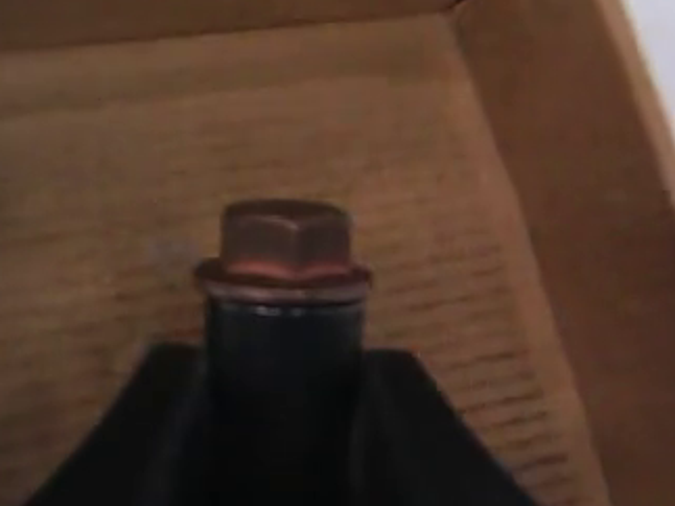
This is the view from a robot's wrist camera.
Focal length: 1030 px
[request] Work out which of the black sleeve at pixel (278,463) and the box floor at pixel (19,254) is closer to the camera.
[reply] black sleeve
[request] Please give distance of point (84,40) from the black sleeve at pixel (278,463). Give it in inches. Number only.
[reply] 4.1
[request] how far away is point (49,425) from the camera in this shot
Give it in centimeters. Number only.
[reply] 17.2
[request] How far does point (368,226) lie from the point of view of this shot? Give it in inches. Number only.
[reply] 8.0
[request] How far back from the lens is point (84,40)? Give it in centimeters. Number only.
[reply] 18.5
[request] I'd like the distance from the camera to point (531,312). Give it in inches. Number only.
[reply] 8.3
